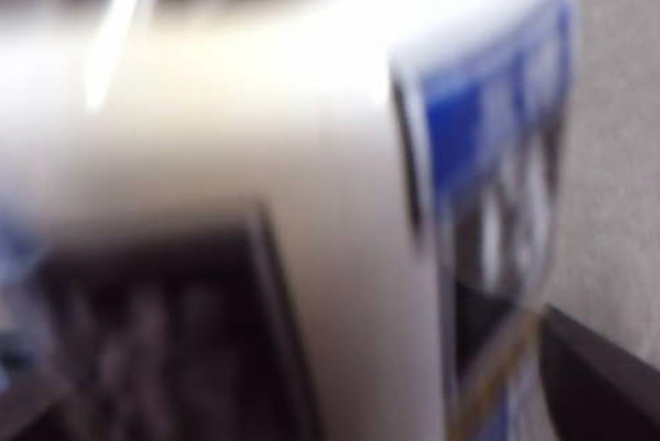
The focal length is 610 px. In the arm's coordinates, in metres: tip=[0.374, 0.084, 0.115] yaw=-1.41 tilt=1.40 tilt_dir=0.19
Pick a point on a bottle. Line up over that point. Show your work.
Bottle: pixel (252, 195)
Going straight down, the gripper lands at: (348, 326)
Offset right in the image ≈ 0.002 m
Offset up in the image ≈ -0.054 m, after correcting for the viewing angle (in raw pixels, the point is above the landing spot)
Image right, in the arm's axes = (cos(yaw), sin(yaw)) = (cos(-1.41), sin(-1.41)) = (0.160, -0.987)
Image up, in the arm's axes = (-sin(yaw), cos(yaw)) = (0.987, 0.160)
Move = offset right × image right + offset up × image up = 0.002 × (0.160, -0.987) + (-0.054) × (0.987, 0.160) = (-0.053, -0.011) m
Goal = tip + move = (0.374, 0.084) + (-0.053, -0.011) = (0.321, 0.073) m
Distance to move = √((-0.053)² + (-0.011)²) = 0.054 m
Lined up already (within 0.02 m)? 0.054 ≥ 0.02, so no
